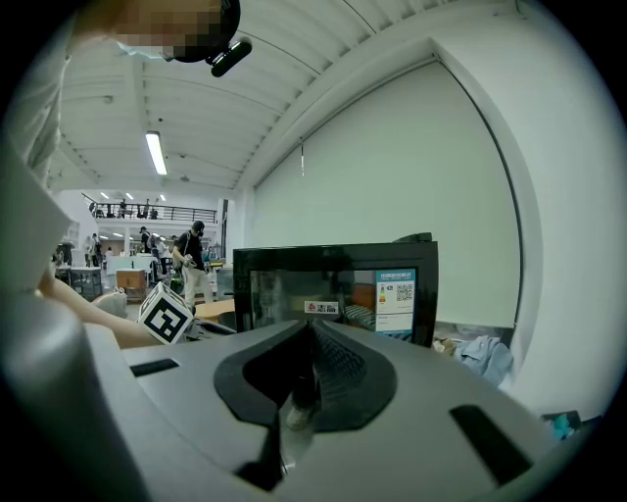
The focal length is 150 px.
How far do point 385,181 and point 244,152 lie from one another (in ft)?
8.405

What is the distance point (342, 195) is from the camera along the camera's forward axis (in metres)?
1.270

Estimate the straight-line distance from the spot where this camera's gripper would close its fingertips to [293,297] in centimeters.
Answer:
15.8

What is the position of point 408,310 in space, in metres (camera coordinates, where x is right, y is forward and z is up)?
(0.159, 0.214, -0.106)

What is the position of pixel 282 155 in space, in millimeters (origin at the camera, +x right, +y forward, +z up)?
(-482, 2061, 1435)

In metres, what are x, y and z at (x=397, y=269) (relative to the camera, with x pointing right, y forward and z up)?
(0.136, 0.221, -0.035)

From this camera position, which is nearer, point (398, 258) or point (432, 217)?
point (398, 258)

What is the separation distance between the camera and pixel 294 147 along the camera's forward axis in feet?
6.108

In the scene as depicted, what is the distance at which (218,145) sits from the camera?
198.1cm

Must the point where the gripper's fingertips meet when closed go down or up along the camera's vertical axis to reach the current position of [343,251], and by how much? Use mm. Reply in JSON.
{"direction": "up", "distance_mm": 47}

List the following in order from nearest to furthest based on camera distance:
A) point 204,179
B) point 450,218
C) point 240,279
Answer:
point 240,279
point 450,218
point 204,179

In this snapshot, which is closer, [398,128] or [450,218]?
[450,218]

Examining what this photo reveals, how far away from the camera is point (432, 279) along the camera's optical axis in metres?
0.207

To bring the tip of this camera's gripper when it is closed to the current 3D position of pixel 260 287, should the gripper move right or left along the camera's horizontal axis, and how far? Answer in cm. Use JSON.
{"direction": "left", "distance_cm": 9.7}

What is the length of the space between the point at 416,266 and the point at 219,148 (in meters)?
3.131

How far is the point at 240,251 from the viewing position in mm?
284

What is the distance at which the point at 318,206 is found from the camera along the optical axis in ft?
4.928

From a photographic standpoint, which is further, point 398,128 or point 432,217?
point 398,128

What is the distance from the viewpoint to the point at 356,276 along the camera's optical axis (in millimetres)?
234

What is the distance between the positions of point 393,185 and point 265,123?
2023 mm

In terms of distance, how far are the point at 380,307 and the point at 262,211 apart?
278.1cm

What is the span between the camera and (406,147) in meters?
0.817

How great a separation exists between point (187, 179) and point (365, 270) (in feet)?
13.294

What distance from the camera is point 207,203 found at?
13.490 ft

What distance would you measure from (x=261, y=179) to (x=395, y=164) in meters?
2.556

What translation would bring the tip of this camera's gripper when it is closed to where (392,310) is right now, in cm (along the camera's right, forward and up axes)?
(13.9, 11.3, -5.2)

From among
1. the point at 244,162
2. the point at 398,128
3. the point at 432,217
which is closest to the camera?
the point at 432,217
